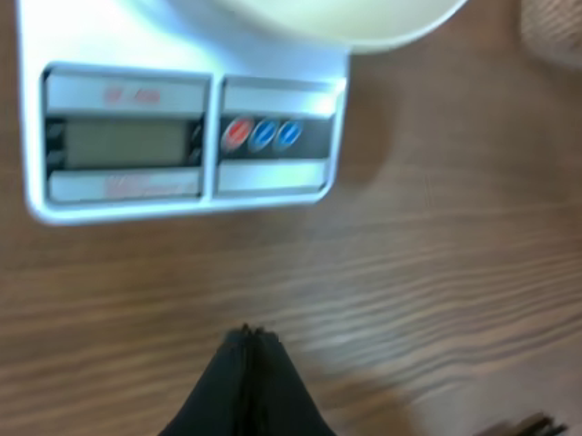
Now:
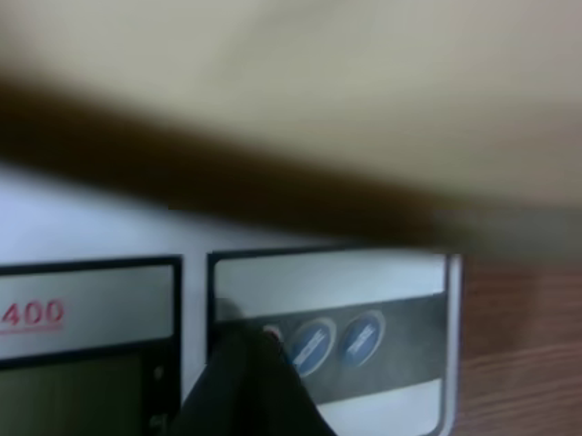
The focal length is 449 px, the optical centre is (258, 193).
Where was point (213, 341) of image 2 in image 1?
[220, 121]
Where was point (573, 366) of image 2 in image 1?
[406, 175]
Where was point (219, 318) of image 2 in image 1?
[224, 110]
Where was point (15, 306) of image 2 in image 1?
[139, 92]
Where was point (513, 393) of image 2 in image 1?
[370, 184]
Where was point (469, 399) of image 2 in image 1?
[345, 182]
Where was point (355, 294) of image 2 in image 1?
[288, 108]
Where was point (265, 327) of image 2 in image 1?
[244, 118]
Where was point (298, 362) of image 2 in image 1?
[259, 137]
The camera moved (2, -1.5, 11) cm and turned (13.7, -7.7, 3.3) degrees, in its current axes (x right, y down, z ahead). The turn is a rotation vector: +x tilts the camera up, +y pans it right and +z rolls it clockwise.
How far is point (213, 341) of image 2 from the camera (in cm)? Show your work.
Match in image 1: (220, 121)
Lens distortion: small
Without the rotation = (220, 121) rotated by (-13.7, 7.7, -3.3) degrees = (280, 230)
Shift in y = 230 - 341 = -111 px
Pixels from centre = 230 - 193 = 37 px
Depth = (focal length * move down - pixels from centre * move ahead) / shift = (449 * (-1.5) - 37 * 11) / (-111) = (-673.5 - 407) / (-111) = -1080.5 / (-111) = 9.7 cm
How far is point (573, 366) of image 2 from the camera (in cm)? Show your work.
Match in image 1: (406, 175)
Lens distortion: small
Without the rotation = (406, 175) rotated by (-13.7, 7.7, -3.3) degrees = (482, 275)
Shift in x = 482 - 573 = -91 px
Pixels from centre = 482 - 258 = 224 px
Depth = (focal length * move right - pixels from centre * move ahead) / shift = (449 * 2 - 224 * 11) / (-91) = (898 - 2464) / (-91) = -1566 / (-91) = 17.2 cm
